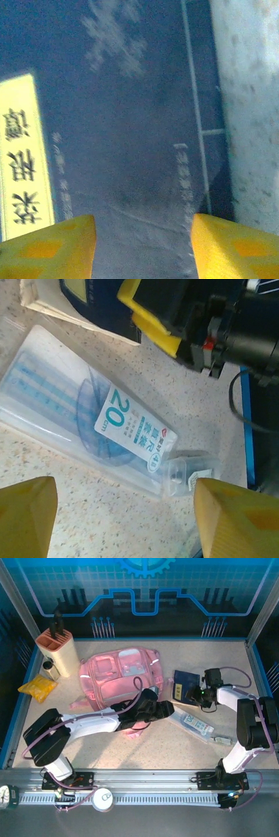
**Question:** After going 5 cm forward, am I still short of the ruler pack located at (82, 414)? (Y/N)
**Answer:** Y.

**Question:** Does the direction the gripper faces take it within 4 cm of the ruler pack located at (82, 414)? (Y/N)
**Answer:** N.

